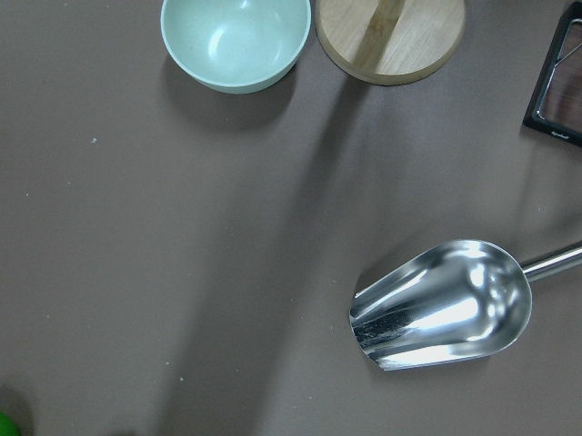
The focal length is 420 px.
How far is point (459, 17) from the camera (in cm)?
41.8
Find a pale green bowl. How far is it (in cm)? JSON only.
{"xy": [235, 41], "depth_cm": 42.3}
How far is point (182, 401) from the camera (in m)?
0.380
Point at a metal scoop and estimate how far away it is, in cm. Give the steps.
Pixel: (446, 304)
Edges: (459, 240), (477, 358)
Apparent span = sqrt((477 - 459)**2 + (358 - 240)**2) = 119 px
Actual span ~ 10.1 cm
Depth = focal length * actual span / apparent span = 420 * 10.1 / 119 = 35.6 cm
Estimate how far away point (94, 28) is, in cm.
44.1
